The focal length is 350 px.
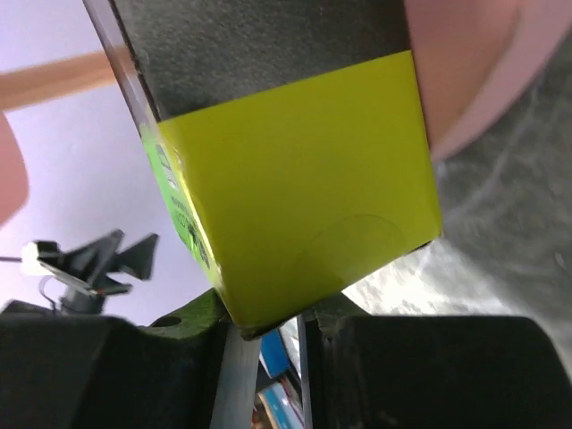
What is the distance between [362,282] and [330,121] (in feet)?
0.47

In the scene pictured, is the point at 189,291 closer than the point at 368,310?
No

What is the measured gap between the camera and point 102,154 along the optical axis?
0.63m

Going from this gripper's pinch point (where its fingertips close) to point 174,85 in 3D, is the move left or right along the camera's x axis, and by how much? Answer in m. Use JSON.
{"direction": "left", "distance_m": 0.019}

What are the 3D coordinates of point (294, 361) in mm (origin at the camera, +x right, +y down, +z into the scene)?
(3, 218, 512)

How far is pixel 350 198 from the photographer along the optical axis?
0.289ft

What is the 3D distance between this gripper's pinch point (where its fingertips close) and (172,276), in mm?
691

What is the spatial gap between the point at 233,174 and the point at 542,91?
75 mm

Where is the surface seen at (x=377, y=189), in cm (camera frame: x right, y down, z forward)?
(2.2, -0.6, 9.1)

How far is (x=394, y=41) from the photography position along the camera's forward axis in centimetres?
8.7

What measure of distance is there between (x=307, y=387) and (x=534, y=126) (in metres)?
0.08

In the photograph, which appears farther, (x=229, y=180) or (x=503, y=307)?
(x=503, y=307)

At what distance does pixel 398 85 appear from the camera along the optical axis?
89 millimetres

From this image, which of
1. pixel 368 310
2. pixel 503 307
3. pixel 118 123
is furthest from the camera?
pixel 118 123

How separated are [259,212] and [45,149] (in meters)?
0.66

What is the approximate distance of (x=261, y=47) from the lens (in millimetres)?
77

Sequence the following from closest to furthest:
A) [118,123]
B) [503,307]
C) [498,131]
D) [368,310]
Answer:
[498,131]
[503,307]
[368,310]
[118,123]

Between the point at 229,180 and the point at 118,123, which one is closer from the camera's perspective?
the point at 229,180

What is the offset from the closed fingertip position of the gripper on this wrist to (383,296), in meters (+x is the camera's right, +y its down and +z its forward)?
(0.054, 0.027, 0.040)

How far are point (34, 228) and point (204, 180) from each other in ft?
2.30

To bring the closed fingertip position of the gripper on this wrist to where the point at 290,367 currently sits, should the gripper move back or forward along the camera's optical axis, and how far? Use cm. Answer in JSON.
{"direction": "forward", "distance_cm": 39.6}

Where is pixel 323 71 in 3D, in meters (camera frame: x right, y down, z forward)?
(0.007, -0.033, 0.082)

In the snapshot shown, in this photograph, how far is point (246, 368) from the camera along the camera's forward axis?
87 mm

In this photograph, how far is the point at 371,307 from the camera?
0.21 meters

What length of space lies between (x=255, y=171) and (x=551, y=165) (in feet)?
0.24

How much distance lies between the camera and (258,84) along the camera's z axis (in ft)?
0.25

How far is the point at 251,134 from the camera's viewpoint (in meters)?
0.08
